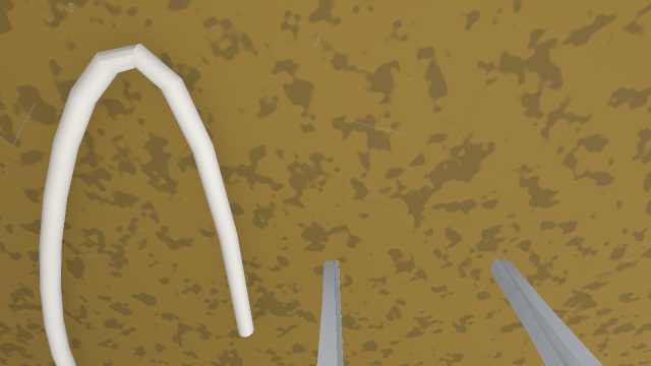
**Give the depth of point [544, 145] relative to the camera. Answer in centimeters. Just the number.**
9.5

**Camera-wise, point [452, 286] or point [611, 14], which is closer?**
point [611, 14]

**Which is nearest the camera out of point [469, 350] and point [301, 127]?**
point [301, 127]

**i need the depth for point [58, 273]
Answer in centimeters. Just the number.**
11.6

